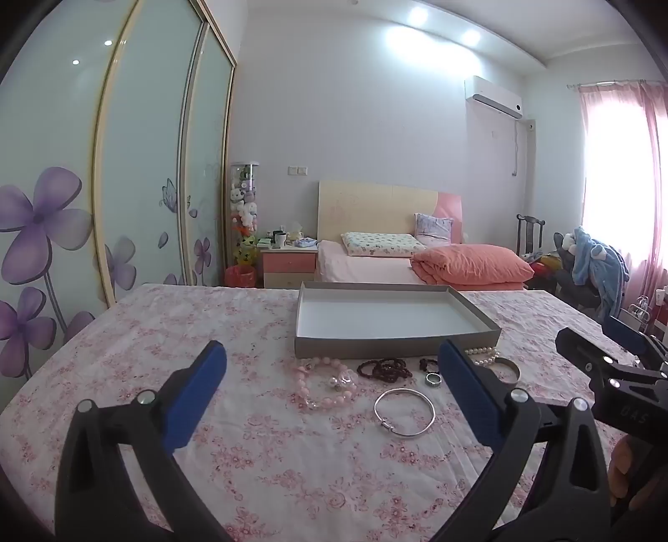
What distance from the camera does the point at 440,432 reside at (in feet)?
0.685

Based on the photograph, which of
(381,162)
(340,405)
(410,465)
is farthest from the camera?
(381,162)

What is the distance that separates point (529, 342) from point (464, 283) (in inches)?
38.35

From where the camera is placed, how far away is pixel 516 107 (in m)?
1.991

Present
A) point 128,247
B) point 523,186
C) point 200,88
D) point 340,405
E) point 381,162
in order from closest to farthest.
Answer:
point 340,405 < point 128,247 < point 200,88 < point 381,162 < point 523,186

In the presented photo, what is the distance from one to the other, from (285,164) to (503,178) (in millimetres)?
2468

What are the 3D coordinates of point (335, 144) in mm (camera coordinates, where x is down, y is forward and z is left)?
(-1173, 2146, -21)

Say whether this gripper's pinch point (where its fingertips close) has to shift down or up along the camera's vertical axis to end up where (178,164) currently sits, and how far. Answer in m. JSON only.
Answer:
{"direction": "up", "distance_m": 0.683}

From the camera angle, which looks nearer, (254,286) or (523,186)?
(254,286)

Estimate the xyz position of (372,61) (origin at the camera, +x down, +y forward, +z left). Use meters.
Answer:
(-2.095, 1.896, -0.388)

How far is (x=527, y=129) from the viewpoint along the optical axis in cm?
221.7

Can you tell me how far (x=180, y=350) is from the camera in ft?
1.009

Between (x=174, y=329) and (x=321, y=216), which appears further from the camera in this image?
(x=321, y=216)

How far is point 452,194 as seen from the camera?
235.8 centimetres

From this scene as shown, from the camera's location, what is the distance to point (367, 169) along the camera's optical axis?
7.384 ft

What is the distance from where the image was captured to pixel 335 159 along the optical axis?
2.194 m

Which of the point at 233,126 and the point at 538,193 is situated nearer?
the point at 233,126

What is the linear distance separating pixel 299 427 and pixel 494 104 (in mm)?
3316

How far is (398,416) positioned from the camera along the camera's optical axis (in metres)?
0.234

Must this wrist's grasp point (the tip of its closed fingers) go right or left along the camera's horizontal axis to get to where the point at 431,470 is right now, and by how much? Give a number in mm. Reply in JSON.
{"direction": "right", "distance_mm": 88}

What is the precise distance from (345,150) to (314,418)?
232.5cm

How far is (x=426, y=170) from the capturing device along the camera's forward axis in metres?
2.304

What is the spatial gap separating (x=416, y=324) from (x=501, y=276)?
117.1cm

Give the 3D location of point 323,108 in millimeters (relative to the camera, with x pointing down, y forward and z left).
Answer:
(-1510, 2023, 87)

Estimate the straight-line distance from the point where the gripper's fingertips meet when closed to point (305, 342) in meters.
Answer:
0.199

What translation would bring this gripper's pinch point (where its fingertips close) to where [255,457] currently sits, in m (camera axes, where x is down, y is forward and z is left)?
(0.129, 0.045, 0.068)

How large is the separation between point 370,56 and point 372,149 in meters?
1.063
